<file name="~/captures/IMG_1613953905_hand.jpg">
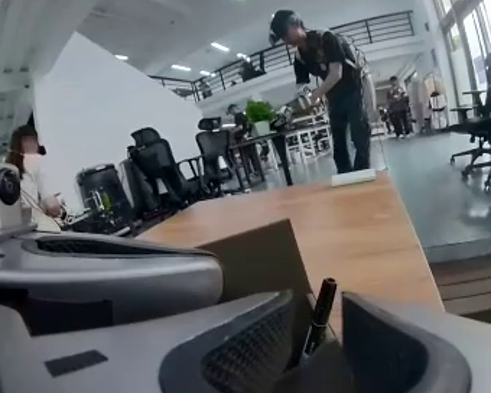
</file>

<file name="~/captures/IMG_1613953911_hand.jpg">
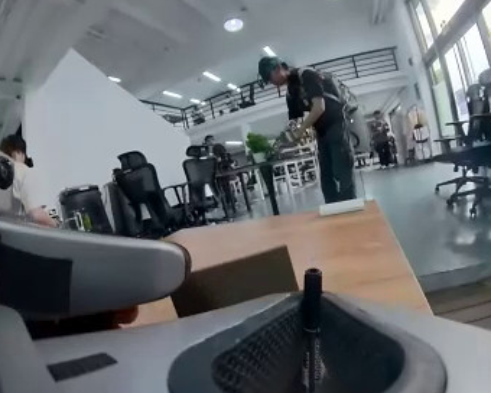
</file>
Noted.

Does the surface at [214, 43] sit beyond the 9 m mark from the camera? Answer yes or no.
No
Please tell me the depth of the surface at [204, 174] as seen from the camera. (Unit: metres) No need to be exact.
2.9 m
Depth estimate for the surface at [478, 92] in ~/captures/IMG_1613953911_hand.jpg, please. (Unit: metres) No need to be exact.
1.1 m
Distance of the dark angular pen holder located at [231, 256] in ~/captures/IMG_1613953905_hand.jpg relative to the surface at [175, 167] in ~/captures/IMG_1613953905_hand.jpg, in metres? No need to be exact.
2.2 m
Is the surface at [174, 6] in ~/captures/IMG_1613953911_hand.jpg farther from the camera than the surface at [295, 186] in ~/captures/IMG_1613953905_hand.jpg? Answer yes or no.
Yes
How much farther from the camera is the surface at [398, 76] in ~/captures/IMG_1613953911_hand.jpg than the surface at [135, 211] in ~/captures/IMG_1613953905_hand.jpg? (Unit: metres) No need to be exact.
0.6 m
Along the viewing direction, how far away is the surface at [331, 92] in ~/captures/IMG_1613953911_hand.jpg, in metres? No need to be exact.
1.5 m
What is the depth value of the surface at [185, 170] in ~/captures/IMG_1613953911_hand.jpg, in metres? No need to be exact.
2.8 m
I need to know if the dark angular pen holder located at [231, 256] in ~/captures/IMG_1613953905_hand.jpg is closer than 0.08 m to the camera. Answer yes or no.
No
